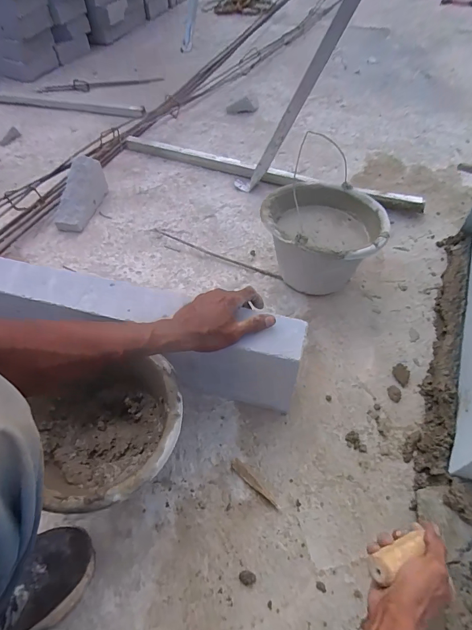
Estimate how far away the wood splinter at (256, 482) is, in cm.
60.1
